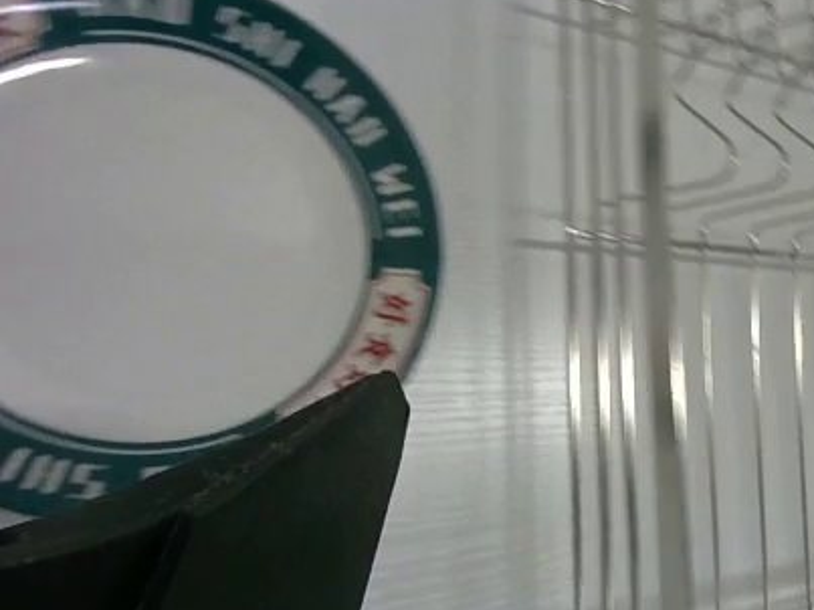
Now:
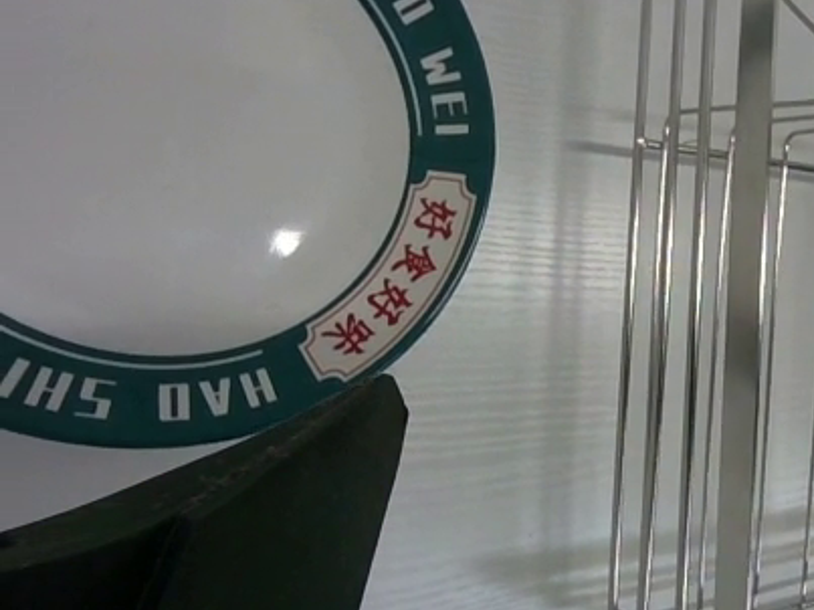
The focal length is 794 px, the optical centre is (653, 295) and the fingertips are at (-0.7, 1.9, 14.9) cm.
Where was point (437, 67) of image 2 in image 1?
[390, 180]
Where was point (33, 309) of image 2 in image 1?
[32, 404]
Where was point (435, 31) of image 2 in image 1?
[387, 150]
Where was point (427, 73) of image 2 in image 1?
[381, 185]
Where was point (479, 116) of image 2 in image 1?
[429, 218]
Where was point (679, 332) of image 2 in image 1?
[617, 404]
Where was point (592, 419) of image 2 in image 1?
[548, 491]
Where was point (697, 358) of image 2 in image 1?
[634, 427]
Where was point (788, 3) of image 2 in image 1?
[684, 107]
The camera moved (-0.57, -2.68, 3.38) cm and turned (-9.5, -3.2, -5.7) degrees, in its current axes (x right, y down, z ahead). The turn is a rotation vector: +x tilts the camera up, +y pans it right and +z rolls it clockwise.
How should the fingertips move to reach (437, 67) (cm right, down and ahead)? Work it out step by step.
Same point in image 1: (390, 180)
Lens distortion: small
Without the rotation = (390, 180) rotated by (9.5, 3.2, 5.7) degrees = (448, 20)
Shift in y = 20 − 67 = -47 px
Pixels from centre = 20 − 295 = -275 px
Depth = (focal length × move down − pixels from centre × move ahead) ÷ shift = (794 × (-2.68) − (-275) × 3.38) ÷ (-47) = (-2127.92 − (-929.5)) ÷ (-47) = -1198.42 ÷ (-47) = 25.5 cm
Right of the camera = (x − centre x) × depth ÷ focal length = (437 − 653) × 25.5 ÷ 794 = -6.9 cm
Down from the camera = (y − centre y) × depth ÷ focal length = (67 − 295) × 25.5 ÷ 794 = -7.3 cm
From the fingertips = (right, down, depth) − fingertips = (-6.9, -7.3, 25.5) − (-0.7, 1.9, 14.9) = (-6.2, -9.2, 10.6) cm
Would closing now pinch that exact spot? no
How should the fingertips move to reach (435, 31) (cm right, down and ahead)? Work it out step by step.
Same point in image 1: (387, 150)
Lens distortion: small
Without the rotation = (387, 150) rotated by (9.5, 3.2, 5.7) degrees = (447, -13)
Shift in y = -13 − 31 = -44 px
Pixels from centre = -13 − 295 = -308 px
Depth = (focal length × move down − pixels from centre × move ahead) ÷ shift = (794 × (-2.68) − (-308) × 3.38) ÷ (-44) = (-2127.92 − (-1041.04)) ÷ (-44) = -1086.88 ÷ (-44) = 24.7 cm
Right of the camera = (x − centre x) × depth ÷ focal length = (435 − 653) × 24.7 ÷ 794 = -6.8 cm
Down from the camera = (y − centre y) × depth ÷ focal length = (31 − 295) × 24.7 ÷ 794 = -8.2 cm
From the fingertips = (right, down, depth) − fingertips = (-6.8, -8.2, 24.7) − (-0.7, 1.9, 14.9) = (-6.1, -10.1, 9.8) cm
Would closing now pinch that exact spot? no
